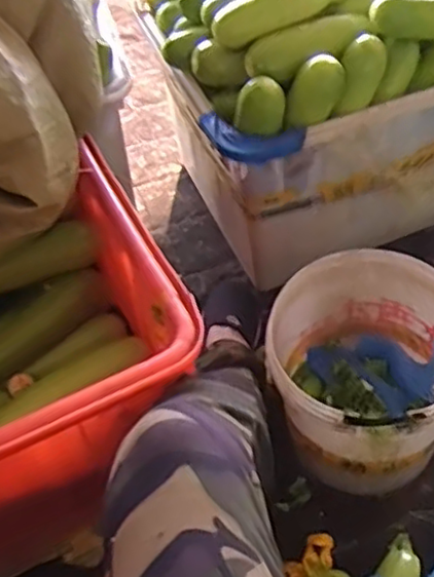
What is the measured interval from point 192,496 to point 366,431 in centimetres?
32.0

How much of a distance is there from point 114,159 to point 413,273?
1.736 ft

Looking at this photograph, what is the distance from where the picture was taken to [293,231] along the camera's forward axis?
110.8cm

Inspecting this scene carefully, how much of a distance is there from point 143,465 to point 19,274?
457 millimetres

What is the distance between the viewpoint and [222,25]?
93.1 cm

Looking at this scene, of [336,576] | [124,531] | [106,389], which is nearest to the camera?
[124,531]

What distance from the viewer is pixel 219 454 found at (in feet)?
2.012

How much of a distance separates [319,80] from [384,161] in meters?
0.171

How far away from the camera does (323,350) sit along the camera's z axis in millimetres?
1047

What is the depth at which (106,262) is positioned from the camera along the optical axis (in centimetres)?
93.5

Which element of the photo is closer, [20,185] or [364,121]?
[20,185]

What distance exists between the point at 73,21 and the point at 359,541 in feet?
2.420

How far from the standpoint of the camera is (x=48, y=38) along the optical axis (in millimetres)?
760

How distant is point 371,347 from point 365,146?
299mm

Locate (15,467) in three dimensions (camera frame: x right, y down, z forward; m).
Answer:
(-0.197, 0.176, 0.723)

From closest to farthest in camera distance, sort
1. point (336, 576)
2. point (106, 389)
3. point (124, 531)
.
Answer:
point (124, 531)
point (106, 389)
point (336, 576)

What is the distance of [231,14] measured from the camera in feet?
3.066

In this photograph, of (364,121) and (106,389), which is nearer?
(106,389)

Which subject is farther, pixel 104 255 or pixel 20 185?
pixel 104 255

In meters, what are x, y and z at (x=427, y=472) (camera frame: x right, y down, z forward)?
(0.297, 0.259, 0.990)

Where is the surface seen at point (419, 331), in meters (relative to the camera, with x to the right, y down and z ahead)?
(0.299, 0.063, 1.024)

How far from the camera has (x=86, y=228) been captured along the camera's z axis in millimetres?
969

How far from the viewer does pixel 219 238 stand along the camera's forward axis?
1305mm
